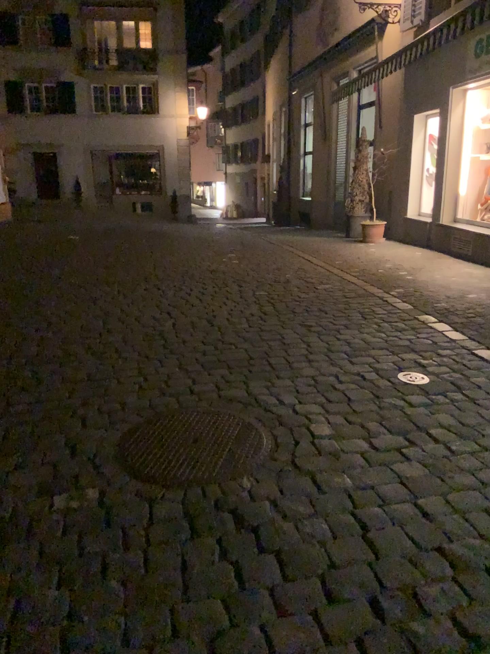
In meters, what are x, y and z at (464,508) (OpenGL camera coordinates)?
(0.86, -0.73, -2.10)

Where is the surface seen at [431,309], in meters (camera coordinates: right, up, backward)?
(1.70, 0.10, -4.90)

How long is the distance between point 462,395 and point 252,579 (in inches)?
75.2

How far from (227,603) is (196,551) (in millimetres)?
238

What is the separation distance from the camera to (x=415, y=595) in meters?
1.70

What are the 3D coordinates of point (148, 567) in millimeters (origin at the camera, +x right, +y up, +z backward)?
(-322, -830, -1812)

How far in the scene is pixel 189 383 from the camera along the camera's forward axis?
3270 mm

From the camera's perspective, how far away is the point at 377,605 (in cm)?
166

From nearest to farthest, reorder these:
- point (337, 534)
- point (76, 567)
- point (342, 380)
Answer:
point (76, 567) → point (337, 534) → point (342, 380)

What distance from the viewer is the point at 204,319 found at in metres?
4.68

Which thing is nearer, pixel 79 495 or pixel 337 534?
pixel 337 534

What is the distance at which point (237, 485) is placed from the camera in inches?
87.5

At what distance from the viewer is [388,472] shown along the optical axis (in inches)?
92.6

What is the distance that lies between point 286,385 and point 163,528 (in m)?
1.43

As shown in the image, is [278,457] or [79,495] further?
[278,457]

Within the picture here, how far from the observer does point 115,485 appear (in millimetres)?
2227

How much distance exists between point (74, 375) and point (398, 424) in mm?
1955

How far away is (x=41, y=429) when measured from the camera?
2693 mm

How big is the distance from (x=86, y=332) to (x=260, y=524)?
2.70m

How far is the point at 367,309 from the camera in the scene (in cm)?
496

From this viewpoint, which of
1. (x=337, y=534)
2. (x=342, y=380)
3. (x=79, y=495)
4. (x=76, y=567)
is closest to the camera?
(x=76, y=567)

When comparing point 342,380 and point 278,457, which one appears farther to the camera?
point 342,380

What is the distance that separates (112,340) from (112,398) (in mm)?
1107
